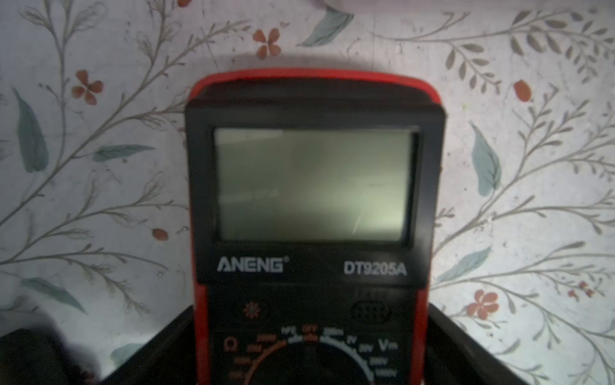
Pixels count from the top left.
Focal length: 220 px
Relative to the camera, the spot at [289, 361] sits at a depth of 72 mm.
The image puts the spot at [58, 254] at a depth of 107 mm.
The real-world distance between the spot at [473, 135] and the spot at [548, 35] is approximately 45 mm.
The spot at [55, 56] is at a depth of 95 mm.
In this image, the depth of the spot at [473, 135] is roughly 96 mm.
From where the picture was taken, the spot at [548, 35] is about 89 mm away.
Measured from the camera, the spot at [464, 46] is 90 mm away.
